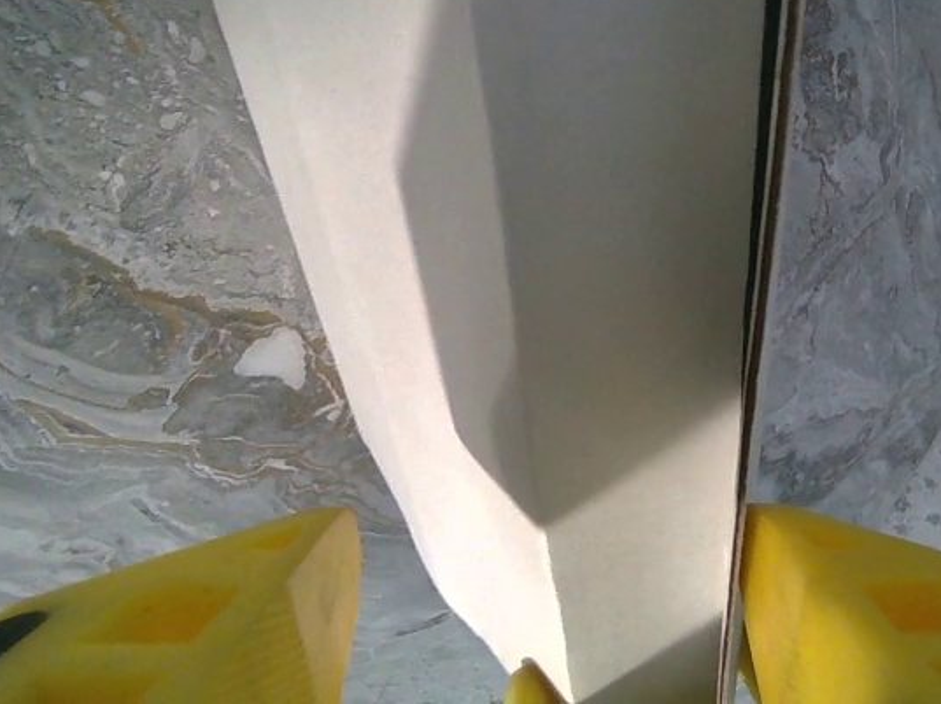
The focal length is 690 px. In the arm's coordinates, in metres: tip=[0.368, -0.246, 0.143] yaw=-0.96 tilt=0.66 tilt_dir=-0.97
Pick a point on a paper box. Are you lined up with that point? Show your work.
Paper box: at (561, 214)
Where the gripper would land if lowered straight down: (255, 254)
Offset right in the image ~ 0.003 m
Offset up in the image ~ 0.047 m
Image right, in the arm's axes = (cos(yaw), sin(yaw)) = (cos(-0.96), sin(-0.96)) = (0.574, -0.819)
Image up, in the arm's axes = (-sin(yaw), cos(yaw)) = (0.819, 0.574)
Move = offset right * image right + offset up * image up = 0.003 * (0.574, -0.819) + 0.047 * (0.819, 0.574) = (0.040, 0.025) m
New position = tip + move = (0.368, -0.246) + (0.040, 0.025) = (0.408, -0.221) m
Distance to move = sqrt(0.040**2 + 0.025**2) = 0.047 m
Lined up (within 0.02 m)? 0.047 >= 0.02, so no
